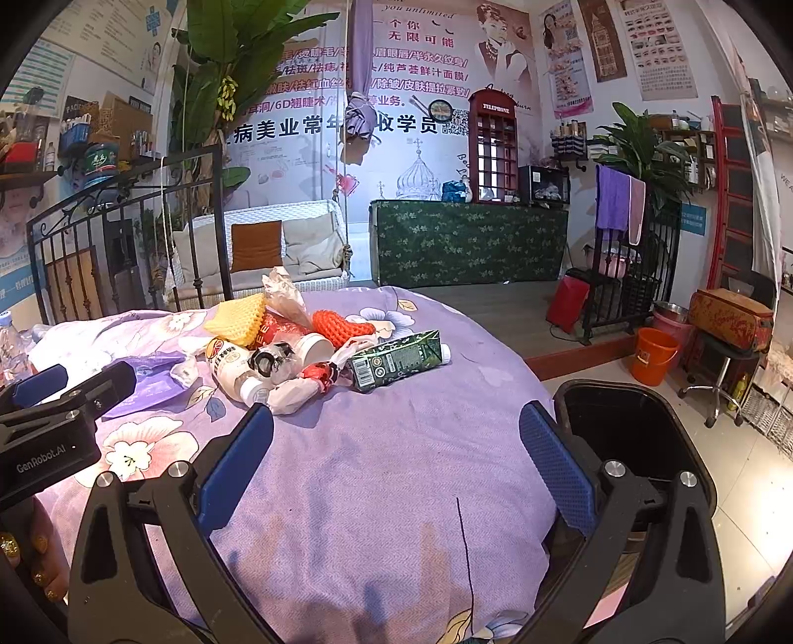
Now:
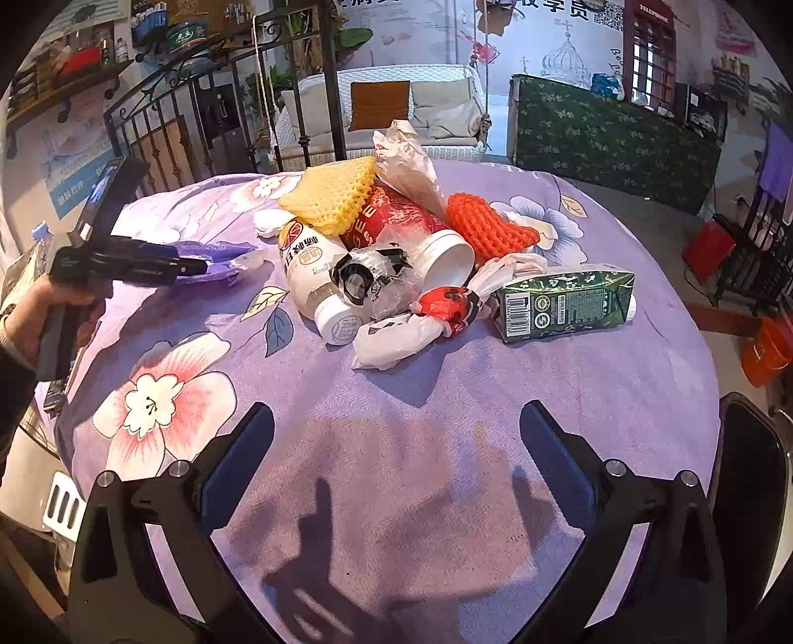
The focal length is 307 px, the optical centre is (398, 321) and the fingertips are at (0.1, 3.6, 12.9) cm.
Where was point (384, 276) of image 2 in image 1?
[280, 357]
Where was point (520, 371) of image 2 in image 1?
[371, 401]
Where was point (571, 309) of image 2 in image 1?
[397, 361]
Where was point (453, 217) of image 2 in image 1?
[316, 326]
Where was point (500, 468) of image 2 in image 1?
[365, 442]
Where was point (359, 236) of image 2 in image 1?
[260, 345]
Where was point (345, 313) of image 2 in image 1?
[259, 386]
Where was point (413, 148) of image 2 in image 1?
[288, 285]
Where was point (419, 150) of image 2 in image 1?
[292, 286]
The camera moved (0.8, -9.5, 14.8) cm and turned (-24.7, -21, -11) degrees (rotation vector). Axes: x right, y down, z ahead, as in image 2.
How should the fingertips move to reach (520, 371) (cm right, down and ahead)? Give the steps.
In image 1: (371, 401)
Lens distortion: small
With the camera's turn undone = (371, 401) rotated by (24.7, 21, 11) degrees = (484, 271)
Parallax in y = 271 - 371 = -100 px
Pixels from centre = 271 - 321 = -50 px
Depth = (focal length * move down - pixels from centre * move ahead) / parallax = (307 * (-9.5) - (-50) * 14.8) / (-100) = (-2916.5 - (-740)) / (-100) = -2176.5 / (-100) = 21.8 cm
Right of the camera ~ 9.2 cm
Down from the camera ~ 3.9 cm
From the fingertips = (right, down, depth) - fingertips = (9.2, 3.9, 21.8) - (0.1, 3.6, 12.9) = (9.1, 0.3, 8.9) cm
Would the fingertips close on that exact spot? no
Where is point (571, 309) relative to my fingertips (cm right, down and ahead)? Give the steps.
In image 1: (397, 361)
Lens distortion: large, but it mostly cancels out here
With the camera's turn undone = (397, 361) rotated by (24.7, 21, 11) degrees = (523, 234)
Parallax in y = 234 - 309 = -75 px
Pixels from centre = 234 - 321 = -87 px
Depth = (focal length * move down - pixels from centre * move ahead) / parallax = (307 * (-9.5) - (-87) * 14.8) / (-75) = (-2916.5 - (-1287.6)) / (-75) = -1628.9 / (-75) = 21.7 cm
Right of the camera ~ 13.8 cm
Down from the camera ~ -0.9 cm
From the fingertips = (right, down, depth) - fingertips = (13.8, -0.9, 21.7) - (0.1, 3.6, 12.9) = (13.7, -4.5, 8.8) cm
Would the fingertips close on that exact spot? no
